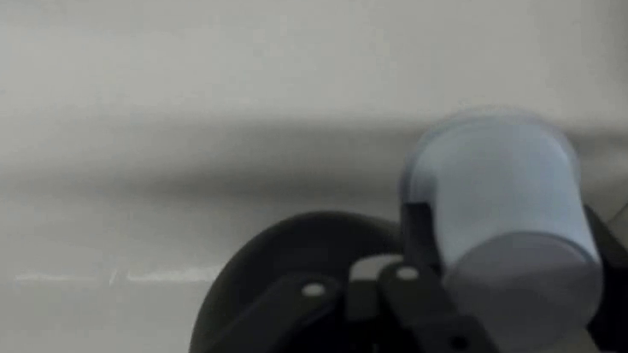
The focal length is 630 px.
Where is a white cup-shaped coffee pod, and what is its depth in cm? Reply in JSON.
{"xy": [504, 193], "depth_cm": 14.8}
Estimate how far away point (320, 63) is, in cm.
19.5
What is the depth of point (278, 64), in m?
0.19
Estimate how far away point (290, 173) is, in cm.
21.8
